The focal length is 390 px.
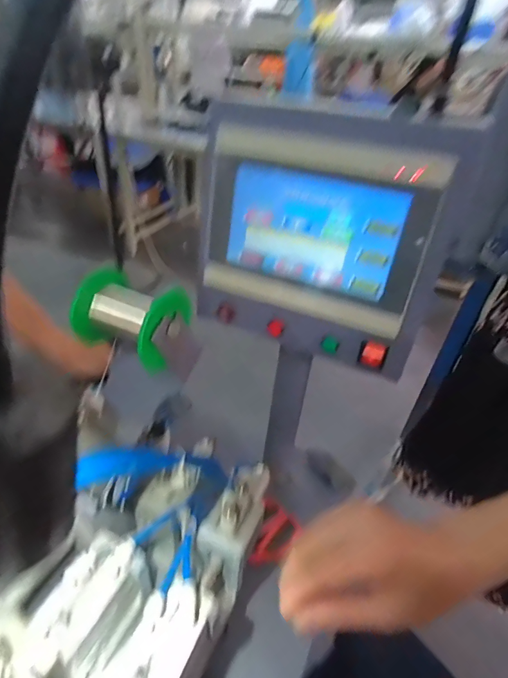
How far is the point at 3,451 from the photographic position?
86mm

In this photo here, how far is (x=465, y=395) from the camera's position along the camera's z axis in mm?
879

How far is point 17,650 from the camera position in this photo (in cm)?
25.7

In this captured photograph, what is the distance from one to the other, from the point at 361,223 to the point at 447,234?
1.485 ft

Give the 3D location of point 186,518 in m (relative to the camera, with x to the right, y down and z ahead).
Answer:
(-0.060, 0.160, 0.346)

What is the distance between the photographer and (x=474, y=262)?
0.686 m

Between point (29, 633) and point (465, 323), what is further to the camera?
point (465, 323)

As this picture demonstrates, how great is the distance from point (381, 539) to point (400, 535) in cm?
1.6

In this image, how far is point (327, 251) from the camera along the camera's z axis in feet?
1.120

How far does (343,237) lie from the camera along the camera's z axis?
0.332 meters

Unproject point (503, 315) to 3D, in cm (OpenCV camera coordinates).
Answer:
(43.3, -4.1, 67.6)

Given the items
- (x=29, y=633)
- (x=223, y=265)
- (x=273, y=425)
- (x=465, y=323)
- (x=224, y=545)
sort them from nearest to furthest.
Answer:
(x=29, y=633), (x=224, y=545), (x=223, y=265), (x=273, y=425), (x=465, y=323)

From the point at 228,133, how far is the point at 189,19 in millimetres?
2364

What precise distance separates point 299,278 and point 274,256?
31 millimetres

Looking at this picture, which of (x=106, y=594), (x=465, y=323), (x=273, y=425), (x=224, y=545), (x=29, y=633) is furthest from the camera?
(x=465, y=323)

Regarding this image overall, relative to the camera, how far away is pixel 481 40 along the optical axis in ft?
4.987

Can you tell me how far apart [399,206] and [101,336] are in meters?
0.267

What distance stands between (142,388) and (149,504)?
0.370ft

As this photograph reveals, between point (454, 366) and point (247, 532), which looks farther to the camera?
point (454, 366)

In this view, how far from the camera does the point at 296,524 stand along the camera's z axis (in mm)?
518

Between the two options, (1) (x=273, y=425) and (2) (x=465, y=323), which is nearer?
(1) (x=273, y=425)

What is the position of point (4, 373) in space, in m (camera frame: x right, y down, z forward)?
(-0.059, 0.008, 0.092)

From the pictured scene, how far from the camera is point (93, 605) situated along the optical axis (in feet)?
0.980
